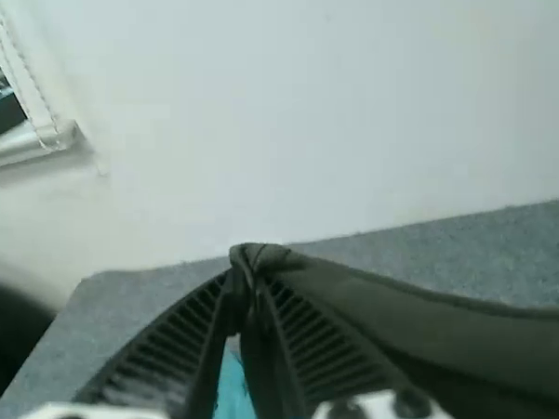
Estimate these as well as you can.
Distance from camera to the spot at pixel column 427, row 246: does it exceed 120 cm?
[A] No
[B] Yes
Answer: [A] No
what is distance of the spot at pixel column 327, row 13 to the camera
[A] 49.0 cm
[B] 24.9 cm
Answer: [A] 49.0 cm
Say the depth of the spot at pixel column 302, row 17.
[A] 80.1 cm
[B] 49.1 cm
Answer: [B] 49.1 cm
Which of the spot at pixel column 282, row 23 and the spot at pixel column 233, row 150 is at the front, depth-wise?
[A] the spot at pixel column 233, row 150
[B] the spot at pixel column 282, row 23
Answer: [B] the spot at pixel column 282, row 23
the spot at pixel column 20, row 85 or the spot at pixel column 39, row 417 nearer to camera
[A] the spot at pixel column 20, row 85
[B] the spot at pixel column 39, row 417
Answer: [B] the spot at pixel column 39, row 417
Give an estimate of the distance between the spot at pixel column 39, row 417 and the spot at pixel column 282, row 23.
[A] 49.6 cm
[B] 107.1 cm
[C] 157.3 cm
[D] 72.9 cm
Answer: [A] 49.6 cm
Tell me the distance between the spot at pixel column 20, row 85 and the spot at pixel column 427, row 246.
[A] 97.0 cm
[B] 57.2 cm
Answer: [B] 57.2 cm
